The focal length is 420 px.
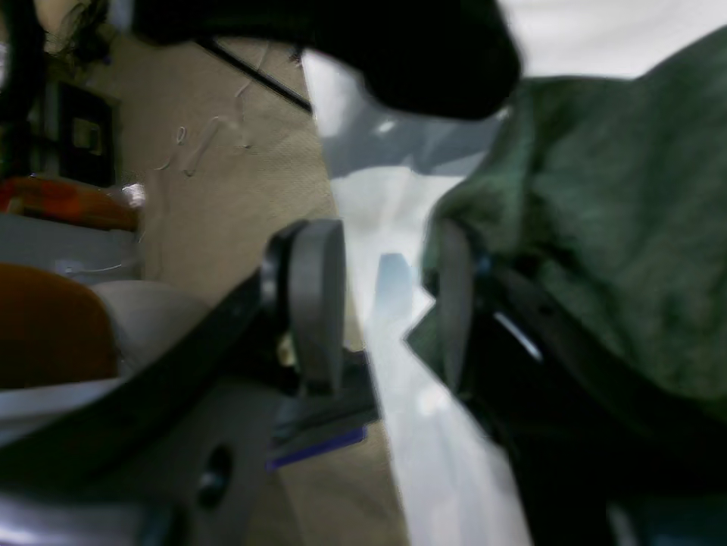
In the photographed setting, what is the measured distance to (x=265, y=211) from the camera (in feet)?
4.359

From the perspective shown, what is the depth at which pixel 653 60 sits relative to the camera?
0.408 ft

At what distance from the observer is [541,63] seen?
0.146 metres

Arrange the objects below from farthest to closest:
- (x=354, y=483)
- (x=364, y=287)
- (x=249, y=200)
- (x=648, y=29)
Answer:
1. (x=249, y=200)
2. (x=354, y=483)
3. (x=364, y=287)
4. (x=648, y=29)

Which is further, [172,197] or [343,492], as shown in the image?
[172,197]

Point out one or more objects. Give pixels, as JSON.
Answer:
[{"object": "T-shirt", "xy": [685, 228]}]

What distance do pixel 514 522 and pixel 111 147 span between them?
225.3 cm

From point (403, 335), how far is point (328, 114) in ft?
0.380

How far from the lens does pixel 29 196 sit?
161.7 centimetres

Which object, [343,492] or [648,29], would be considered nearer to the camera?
[648,29]

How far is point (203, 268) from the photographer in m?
1.505

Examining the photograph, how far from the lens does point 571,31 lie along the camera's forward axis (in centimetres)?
14.0

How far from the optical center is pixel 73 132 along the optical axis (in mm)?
1882

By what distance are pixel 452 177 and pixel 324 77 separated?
0.311 feet

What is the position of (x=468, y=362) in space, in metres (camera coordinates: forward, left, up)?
(0.086, -0.022, -0.019)

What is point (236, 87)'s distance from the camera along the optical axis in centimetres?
146.9

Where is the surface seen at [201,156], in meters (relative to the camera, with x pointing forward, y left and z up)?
(1.565, 0.570, 0.416)

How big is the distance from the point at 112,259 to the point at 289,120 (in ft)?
3.101
